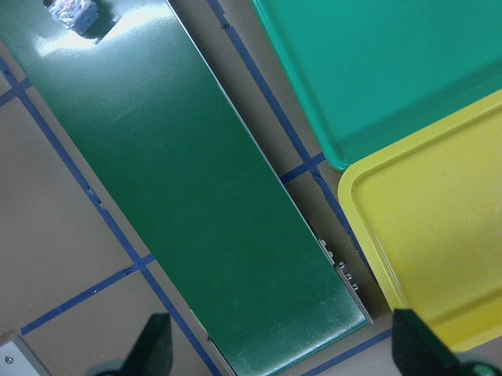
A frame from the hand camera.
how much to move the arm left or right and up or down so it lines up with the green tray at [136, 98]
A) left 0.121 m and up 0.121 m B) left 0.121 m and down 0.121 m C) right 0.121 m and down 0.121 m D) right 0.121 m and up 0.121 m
A

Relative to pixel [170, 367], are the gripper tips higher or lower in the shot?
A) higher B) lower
A

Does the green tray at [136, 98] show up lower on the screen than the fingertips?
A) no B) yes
A

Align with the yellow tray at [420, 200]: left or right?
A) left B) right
B

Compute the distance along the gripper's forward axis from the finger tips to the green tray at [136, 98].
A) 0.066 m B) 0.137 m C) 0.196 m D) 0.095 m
C

